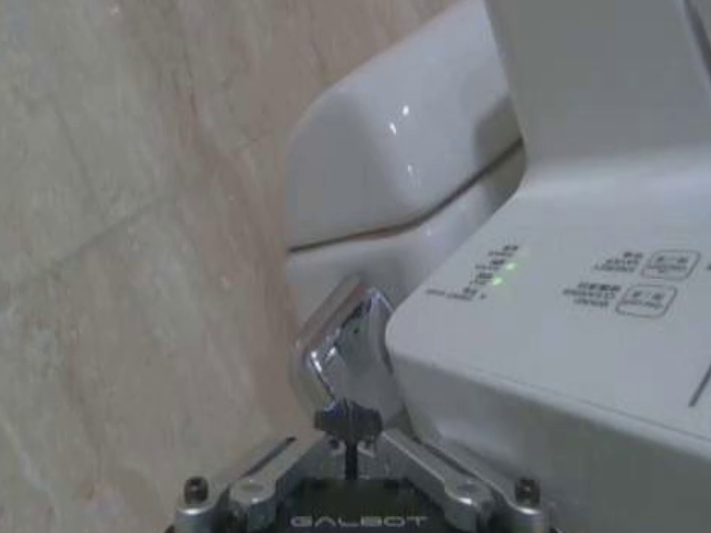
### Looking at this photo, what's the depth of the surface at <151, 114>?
I'd estimate 28 centimeters.

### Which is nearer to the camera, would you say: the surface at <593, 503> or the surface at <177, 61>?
The surface at <593, 503> is closer to the camera.

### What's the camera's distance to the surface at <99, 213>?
26 centimeters or so.

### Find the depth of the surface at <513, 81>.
23 centimeters, roughly.

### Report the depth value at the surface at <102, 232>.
Maybe 27 centimeters.

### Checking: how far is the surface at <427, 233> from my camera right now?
It's about 26 centimeters away.

